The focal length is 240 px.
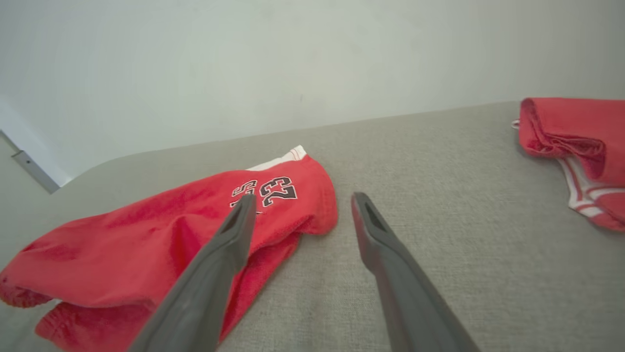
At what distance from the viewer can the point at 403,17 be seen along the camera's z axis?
454 millimetres

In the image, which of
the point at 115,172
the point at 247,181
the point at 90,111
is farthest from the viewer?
the point at 90,111

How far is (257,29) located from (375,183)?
0.464 meters

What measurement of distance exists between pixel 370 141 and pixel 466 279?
7.61 inches

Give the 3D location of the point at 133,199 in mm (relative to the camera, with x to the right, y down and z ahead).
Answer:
(-235, 32, 314)

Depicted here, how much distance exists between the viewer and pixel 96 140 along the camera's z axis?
0.825m

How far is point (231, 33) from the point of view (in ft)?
1.748

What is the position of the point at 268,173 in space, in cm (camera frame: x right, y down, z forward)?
(-4.2, -0.2, 23.6)

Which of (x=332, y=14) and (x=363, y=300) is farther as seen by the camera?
(x=332, y=14)

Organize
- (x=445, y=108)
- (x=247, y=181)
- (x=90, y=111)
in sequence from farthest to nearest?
(x=90, y=111)
(x=445, y=108)
(x=247, y=181)

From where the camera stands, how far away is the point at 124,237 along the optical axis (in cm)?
20.2

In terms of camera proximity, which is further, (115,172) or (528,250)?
(115,172)

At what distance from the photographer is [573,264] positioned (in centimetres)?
14.7

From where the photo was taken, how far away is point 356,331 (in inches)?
5.81

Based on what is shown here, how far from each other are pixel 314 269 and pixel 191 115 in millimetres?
661

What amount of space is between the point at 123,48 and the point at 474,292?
843 mm

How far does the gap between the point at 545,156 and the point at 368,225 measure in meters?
0.237

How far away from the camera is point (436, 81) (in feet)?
1.685

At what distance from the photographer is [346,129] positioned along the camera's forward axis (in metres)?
0.351

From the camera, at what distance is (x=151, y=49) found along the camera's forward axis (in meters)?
0.588

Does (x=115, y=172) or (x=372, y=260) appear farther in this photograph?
(x=115, y=172)

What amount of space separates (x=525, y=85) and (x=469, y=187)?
1.489ft

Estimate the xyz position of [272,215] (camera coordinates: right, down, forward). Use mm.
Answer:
(-29, 31, 182)
